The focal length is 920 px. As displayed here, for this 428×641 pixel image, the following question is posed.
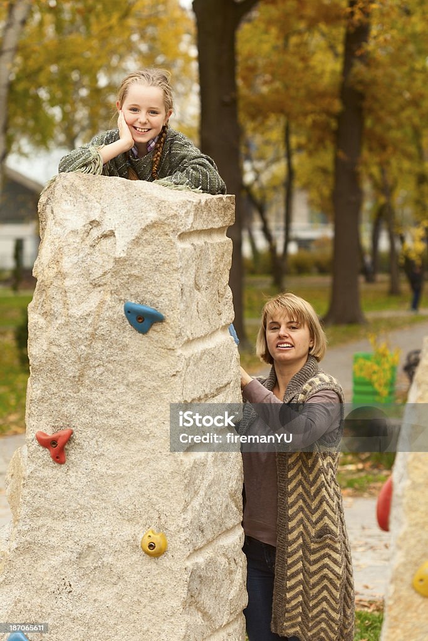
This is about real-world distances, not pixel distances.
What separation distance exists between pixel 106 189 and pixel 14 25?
10.6 metres

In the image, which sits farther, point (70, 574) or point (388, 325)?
point (388, 325)

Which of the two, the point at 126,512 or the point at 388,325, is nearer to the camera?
the point at 126,512

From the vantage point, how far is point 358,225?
65.1 feet

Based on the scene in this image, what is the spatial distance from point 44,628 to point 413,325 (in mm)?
17497

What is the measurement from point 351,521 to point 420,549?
4707 millimetres

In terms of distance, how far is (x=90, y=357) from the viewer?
3107 millimetres

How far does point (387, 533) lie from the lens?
6.99 meters

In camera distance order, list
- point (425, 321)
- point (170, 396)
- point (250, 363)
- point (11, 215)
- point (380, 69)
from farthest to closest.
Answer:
point (11, 215)
point (425, 321)
point (380, 69)
point (250, 363)
point (170, 396)

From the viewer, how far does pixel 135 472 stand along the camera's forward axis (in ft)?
10.2

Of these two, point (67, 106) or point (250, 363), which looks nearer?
point (250, 363)

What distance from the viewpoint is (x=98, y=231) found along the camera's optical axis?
3092mm

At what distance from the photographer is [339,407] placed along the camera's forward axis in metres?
3.38

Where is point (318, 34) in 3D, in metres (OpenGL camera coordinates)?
(2.70, 7.38, -23.84)

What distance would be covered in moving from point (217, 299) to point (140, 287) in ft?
1.15

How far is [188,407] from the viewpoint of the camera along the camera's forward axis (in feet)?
10.1

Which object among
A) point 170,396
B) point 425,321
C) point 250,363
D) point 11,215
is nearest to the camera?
point 170,396

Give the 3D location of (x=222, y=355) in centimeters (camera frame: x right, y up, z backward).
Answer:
(3, -12, -327)

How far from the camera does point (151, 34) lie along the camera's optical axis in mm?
21750

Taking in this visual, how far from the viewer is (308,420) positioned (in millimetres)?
3254

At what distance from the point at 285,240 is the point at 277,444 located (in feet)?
76.5

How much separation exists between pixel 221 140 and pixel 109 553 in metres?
11.7

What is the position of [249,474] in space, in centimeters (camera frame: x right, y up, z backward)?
(13, -57, -344)
